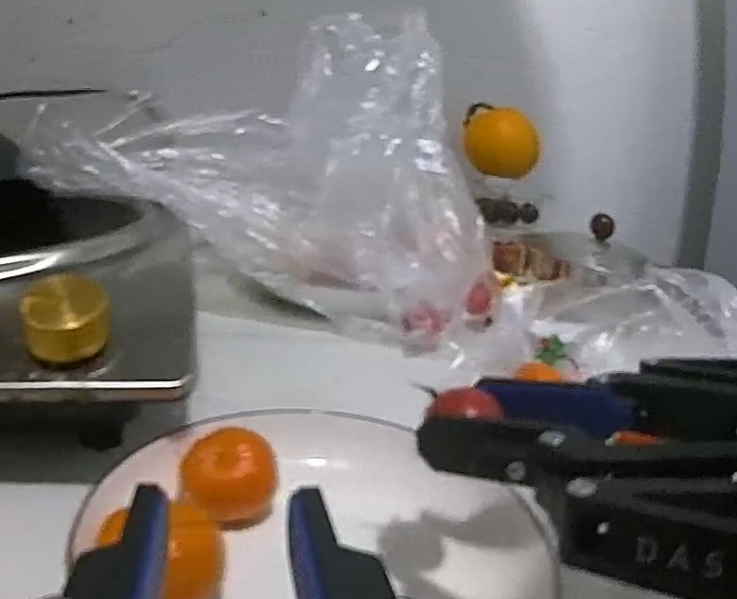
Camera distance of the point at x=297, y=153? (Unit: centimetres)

39.8 cm

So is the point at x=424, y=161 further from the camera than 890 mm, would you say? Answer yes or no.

no

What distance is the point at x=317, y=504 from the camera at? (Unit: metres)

0.111 m

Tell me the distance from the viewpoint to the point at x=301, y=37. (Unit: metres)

0.664 m

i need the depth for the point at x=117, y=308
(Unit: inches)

9.9 in

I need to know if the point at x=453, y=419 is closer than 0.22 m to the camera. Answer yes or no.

yes

